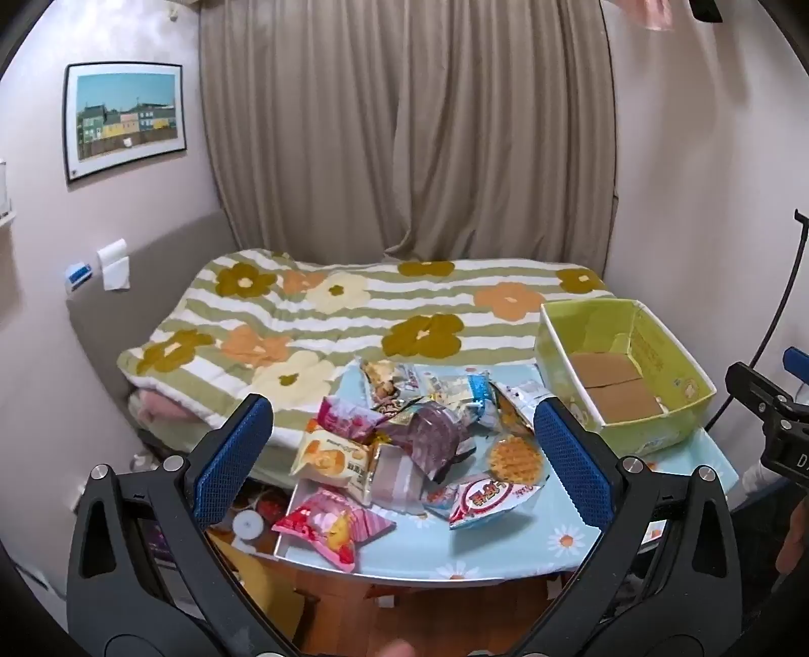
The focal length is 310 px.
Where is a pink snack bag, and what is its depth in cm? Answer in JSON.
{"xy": [338, 416], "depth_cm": 42.8}
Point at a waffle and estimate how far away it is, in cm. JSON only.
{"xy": [515, 462], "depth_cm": 37.3}
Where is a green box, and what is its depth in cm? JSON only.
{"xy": [588, 325], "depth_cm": 55.9}
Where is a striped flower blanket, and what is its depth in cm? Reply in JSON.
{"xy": [265, 322], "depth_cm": 107.2}
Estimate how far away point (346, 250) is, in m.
1.485
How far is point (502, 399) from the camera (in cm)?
43.6
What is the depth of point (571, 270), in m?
1.308
